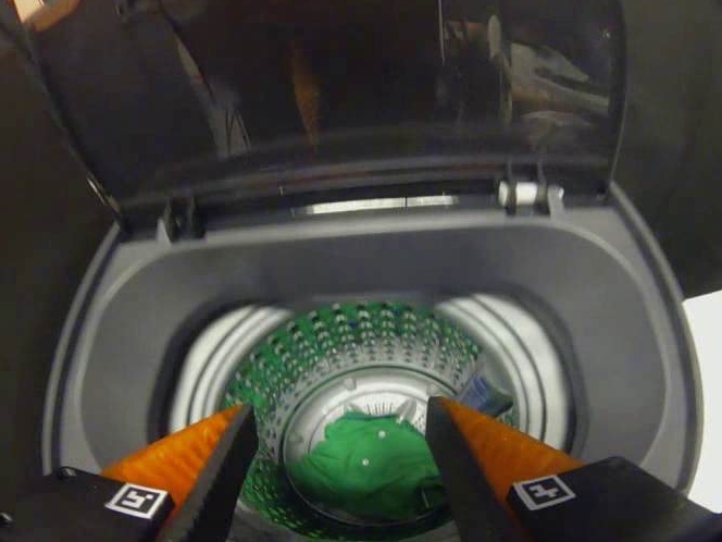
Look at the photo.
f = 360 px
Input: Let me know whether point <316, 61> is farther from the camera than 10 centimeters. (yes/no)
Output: yes
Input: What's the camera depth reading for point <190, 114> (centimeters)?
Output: 24.7 centimeters
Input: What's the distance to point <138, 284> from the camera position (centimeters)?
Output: 22.2 centimeters
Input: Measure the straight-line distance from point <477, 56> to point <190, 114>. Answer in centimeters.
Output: 23.8 centimeters
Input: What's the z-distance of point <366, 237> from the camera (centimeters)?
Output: 22.6 centimeters
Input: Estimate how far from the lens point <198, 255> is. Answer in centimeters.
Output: 23.7 centimeters
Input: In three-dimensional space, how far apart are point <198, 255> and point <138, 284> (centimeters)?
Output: 5.2 centimeters
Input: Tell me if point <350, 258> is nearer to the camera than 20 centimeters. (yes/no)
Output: no
